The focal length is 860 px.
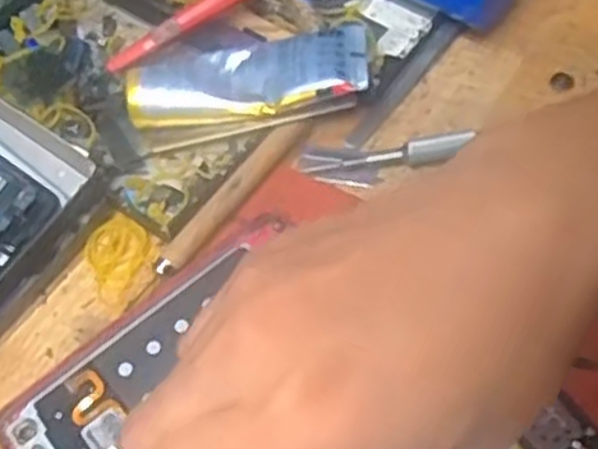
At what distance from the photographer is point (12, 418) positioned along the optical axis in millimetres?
353

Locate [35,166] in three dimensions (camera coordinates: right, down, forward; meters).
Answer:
(-0.125, -0.027, 0.401)

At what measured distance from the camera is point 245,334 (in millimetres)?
216

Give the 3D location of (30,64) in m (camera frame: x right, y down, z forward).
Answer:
(-0.138, -0.082, 0.438)

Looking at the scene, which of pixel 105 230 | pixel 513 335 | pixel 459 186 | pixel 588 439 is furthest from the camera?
pixel 105 230

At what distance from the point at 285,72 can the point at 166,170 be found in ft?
0.242

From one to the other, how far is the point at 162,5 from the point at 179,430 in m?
0.292

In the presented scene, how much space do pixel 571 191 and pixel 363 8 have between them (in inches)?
10.11

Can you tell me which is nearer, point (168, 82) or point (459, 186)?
point (459, 186)

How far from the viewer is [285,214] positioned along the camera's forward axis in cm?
39.4

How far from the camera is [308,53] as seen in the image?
0.402 m

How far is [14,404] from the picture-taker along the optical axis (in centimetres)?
35.6

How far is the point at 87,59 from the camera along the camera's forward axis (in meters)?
0.451

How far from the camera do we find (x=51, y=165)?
0.403 m

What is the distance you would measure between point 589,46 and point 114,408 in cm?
28.3

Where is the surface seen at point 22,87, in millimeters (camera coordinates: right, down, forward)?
(-140, -69, 431)

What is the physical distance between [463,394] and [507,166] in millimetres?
65

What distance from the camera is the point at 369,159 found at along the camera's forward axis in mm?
407

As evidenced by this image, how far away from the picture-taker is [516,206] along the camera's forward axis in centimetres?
22.5

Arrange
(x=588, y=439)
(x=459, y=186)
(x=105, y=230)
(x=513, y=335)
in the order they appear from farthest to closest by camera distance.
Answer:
1. (x=105, y=230)
2. (x=588, y=439)
3. (x=459, y=186)
4. (x=513, y=335)

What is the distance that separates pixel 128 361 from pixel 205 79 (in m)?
0.138

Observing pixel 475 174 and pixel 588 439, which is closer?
pixel 475 174
